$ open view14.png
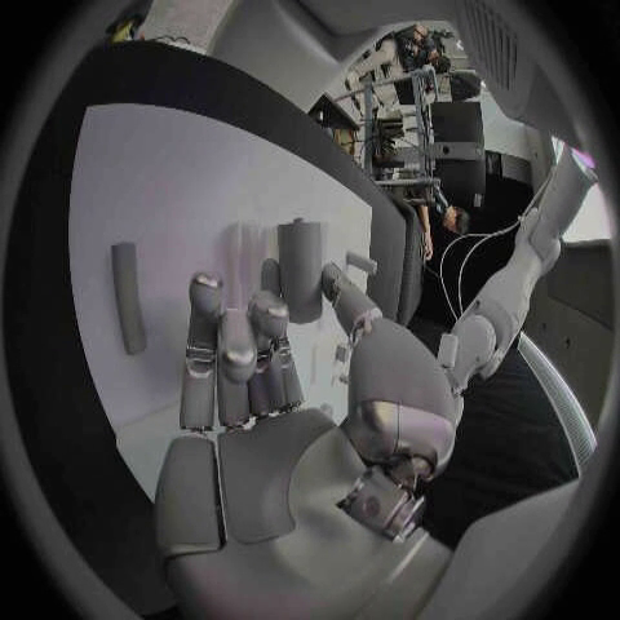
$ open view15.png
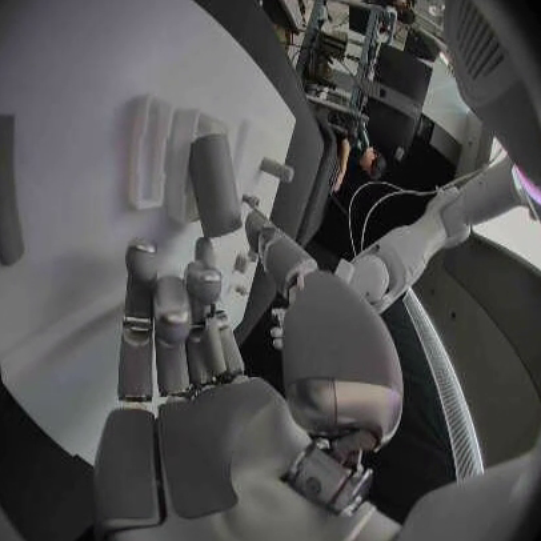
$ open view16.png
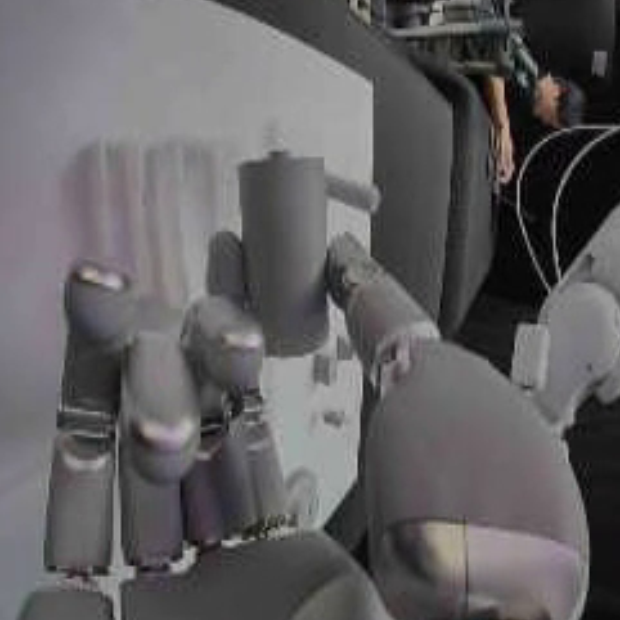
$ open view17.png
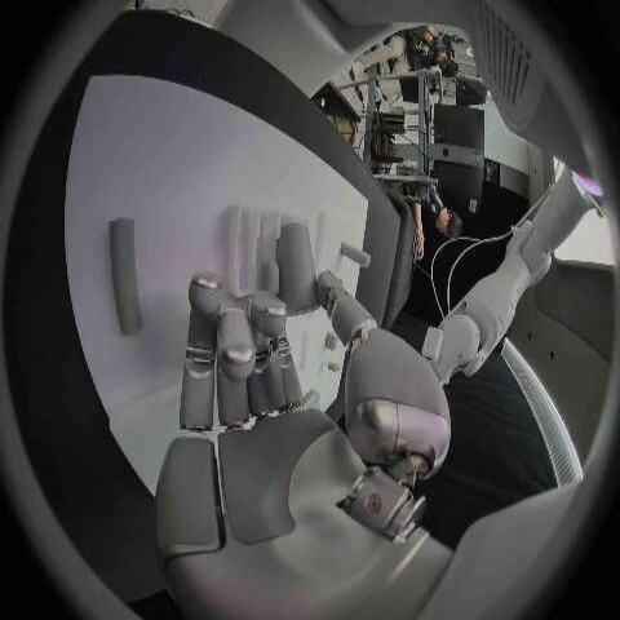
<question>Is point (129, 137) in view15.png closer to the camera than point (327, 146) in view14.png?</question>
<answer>yes</answer>
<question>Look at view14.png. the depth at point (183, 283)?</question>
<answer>0.099 meters</answer>
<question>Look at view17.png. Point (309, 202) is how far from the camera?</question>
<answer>0.174 meters</answer>
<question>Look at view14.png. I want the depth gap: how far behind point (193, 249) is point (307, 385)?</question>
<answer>0.128 meters</answer>
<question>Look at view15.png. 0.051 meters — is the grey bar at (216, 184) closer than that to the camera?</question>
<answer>no</answer>
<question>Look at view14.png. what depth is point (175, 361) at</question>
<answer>0.101 meters</answer>
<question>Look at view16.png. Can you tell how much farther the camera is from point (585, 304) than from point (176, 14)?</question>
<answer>0.137 meters</answer>
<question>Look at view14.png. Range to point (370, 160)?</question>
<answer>0.891 meters</answer>
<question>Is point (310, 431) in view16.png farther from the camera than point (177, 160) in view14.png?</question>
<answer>yes</answer>
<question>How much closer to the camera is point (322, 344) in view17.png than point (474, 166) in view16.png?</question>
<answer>0.691 meters</answer>
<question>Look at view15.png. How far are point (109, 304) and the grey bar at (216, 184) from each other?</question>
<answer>0.106 meters</answer>
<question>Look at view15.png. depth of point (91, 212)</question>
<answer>0.065 meters</answer>
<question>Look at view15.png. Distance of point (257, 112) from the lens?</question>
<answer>0.173 meters</answer>
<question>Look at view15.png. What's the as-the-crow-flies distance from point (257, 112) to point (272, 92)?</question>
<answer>0.039 meters</answer>
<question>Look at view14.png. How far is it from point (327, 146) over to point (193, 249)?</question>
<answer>0.188 meters</answer>
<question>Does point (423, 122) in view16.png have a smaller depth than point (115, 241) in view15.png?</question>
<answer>no</answer>
